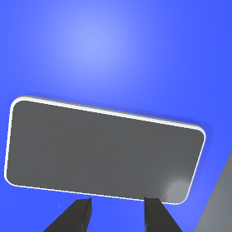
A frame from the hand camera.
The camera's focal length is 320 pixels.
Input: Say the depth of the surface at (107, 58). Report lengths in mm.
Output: It's 225 mm away.
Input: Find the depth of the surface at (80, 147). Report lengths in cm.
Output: 23.5 cm.
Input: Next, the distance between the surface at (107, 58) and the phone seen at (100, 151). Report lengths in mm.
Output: Around 69 mm.
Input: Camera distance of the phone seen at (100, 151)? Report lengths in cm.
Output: The depth is 23.7 cm.
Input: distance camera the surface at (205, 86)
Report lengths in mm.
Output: 237 mm from the camera.
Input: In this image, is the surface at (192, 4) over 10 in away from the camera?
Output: Nope
